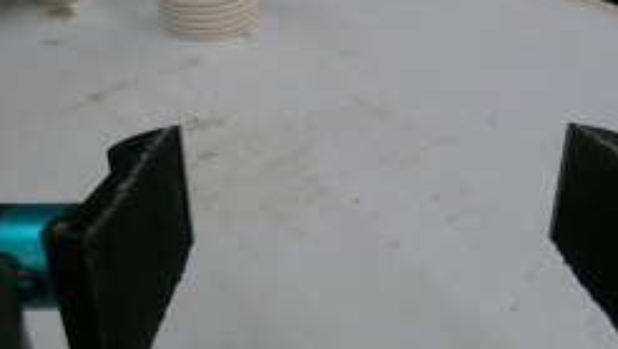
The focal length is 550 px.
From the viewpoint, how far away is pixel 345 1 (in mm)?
447

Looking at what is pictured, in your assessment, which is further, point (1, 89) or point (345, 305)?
point (1, 89)

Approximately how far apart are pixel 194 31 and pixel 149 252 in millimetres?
323

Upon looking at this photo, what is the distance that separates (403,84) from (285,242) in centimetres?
15.2

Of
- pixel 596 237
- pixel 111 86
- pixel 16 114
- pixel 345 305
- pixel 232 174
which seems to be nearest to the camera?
pixel 596 237

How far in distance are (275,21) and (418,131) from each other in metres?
0.173

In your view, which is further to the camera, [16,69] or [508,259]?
[16,69]

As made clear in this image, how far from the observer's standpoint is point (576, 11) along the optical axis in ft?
1.406

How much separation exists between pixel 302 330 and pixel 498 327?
7.3 centimetres

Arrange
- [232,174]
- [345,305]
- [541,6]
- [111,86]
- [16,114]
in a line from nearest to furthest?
[345,305] < [232,174] < [16,114] < [111,86] < [541,6]

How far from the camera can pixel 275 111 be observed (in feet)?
1.043

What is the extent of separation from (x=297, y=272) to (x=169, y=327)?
54 millimetres

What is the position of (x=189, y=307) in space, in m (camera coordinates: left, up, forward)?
(0.046, -0.051, 0.211)

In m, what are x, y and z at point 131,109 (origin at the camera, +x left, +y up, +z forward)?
(0.103, 0.038, 0.323)

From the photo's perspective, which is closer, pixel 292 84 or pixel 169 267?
pixel 169 267

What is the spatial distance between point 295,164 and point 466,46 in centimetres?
17.7

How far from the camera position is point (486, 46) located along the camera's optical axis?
381 mm

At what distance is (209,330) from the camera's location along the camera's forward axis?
20.2 cm

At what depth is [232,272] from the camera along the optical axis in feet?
0.734

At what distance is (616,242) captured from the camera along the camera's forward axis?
9.1 cm

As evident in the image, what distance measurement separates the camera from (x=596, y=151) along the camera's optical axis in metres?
0.097

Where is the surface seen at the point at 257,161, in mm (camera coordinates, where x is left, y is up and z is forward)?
(26, 6, 281)

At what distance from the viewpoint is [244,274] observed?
0.223 metres
